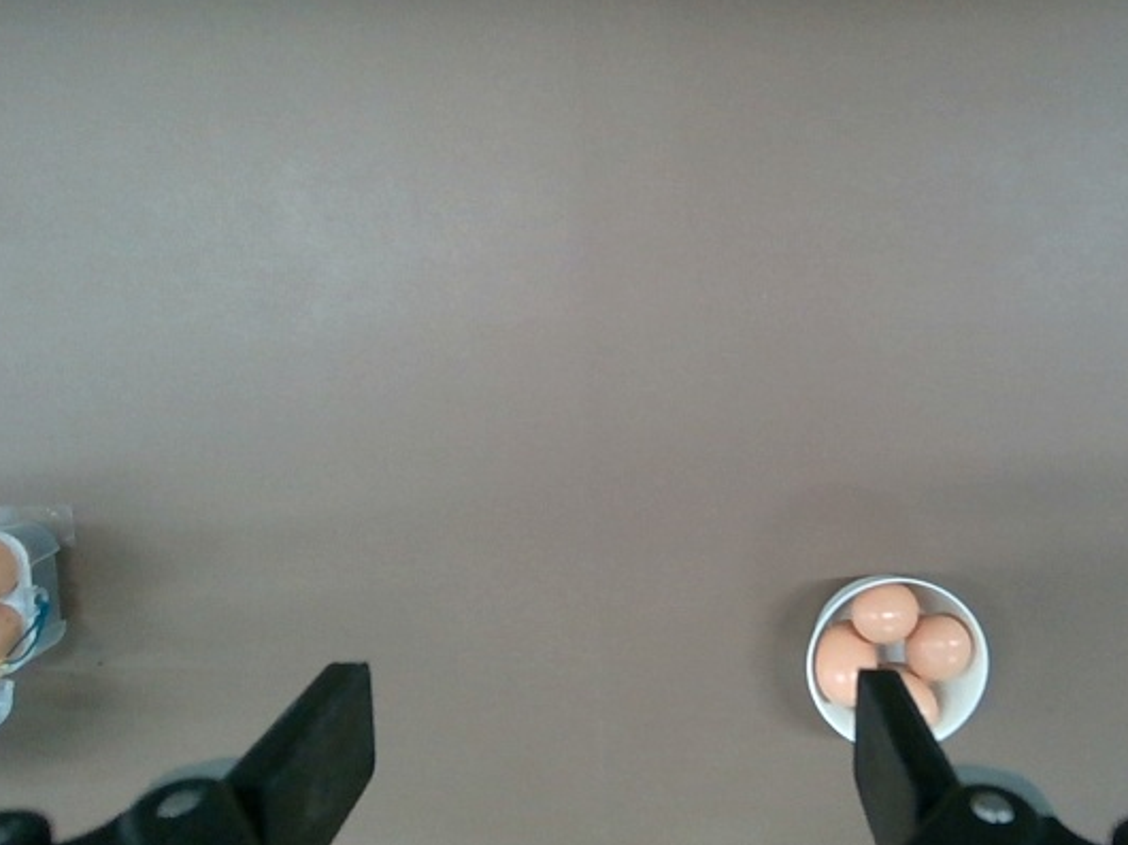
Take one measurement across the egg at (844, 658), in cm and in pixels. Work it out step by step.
Physical span ≈ 4.4 cm
Opposite edges: (823, 695), (858, 636)
Span in pixels = sqrt((858 - 823)^2 + (695 - 636)^2) = 69 px
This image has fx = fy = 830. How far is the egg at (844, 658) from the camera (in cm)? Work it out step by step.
Distance = focal length * physical span / span in pixels = 830 * 4.4 / 69 = 52.9 cm
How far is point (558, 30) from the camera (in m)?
0.549
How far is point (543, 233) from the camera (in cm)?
56.1
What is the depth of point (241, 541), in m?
0.586
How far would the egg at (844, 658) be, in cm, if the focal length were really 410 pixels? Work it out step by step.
Distance = focal length * physical span / span in pixels = 410 * 4.4 / 69 = 26.1 cm
